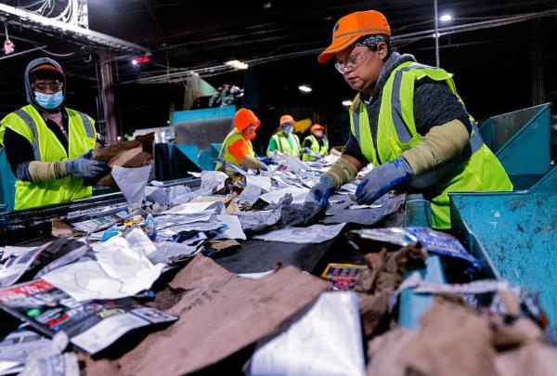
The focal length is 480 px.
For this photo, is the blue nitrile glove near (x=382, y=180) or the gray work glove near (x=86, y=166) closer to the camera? blue nitrile glove
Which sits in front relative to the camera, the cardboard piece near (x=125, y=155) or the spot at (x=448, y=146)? spot at (x=448, y=146)
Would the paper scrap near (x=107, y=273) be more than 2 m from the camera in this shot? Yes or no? no
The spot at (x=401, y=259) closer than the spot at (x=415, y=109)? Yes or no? yes
